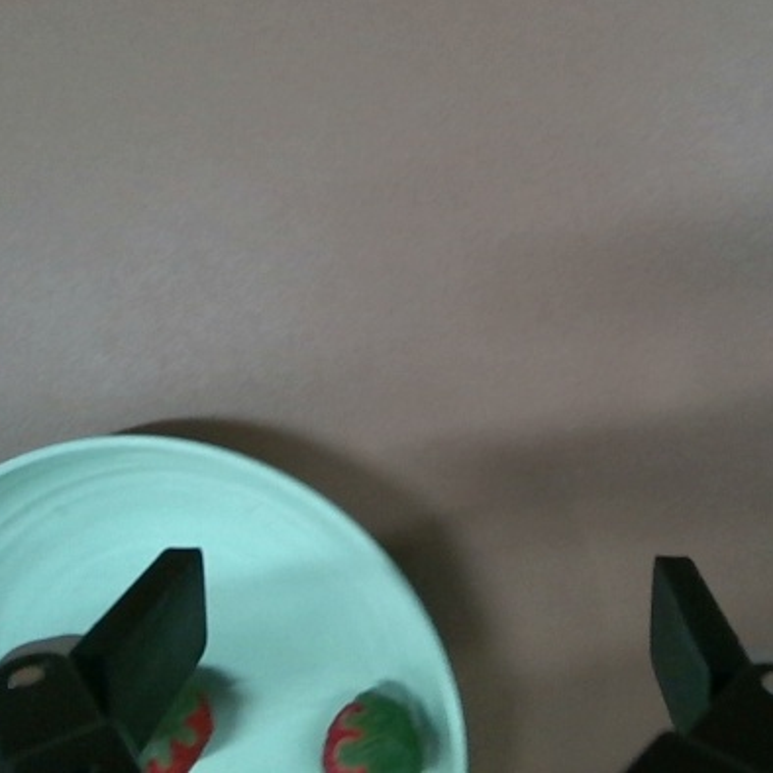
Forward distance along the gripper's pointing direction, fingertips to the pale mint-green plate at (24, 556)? 82 mm
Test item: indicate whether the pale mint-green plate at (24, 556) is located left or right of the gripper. left
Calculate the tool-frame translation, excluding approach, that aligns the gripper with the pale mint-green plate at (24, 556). left: 139 mm and down: 26 mm
